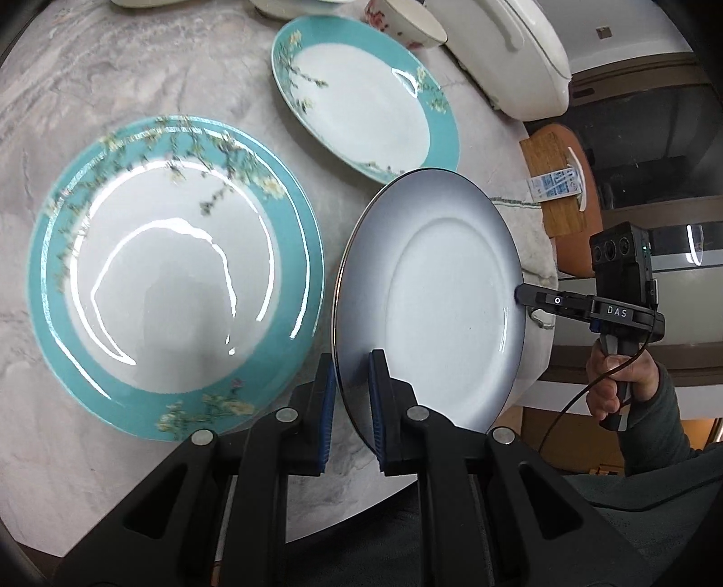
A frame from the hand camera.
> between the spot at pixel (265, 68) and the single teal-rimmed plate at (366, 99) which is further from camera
single teal-rimmed plate at (366, 99)
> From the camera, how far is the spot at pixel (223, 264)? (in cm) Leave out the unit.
17.2
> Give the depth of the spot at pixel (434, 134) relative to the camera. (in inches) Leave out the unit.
11.3
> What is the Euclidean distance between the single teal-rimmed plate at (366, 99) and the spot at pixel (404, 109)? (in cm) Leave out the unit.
5.5
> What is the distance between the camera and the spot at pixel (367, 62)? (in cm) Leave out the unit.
24.2
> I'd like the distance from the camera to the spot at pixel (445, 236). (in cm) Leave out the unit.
16.9
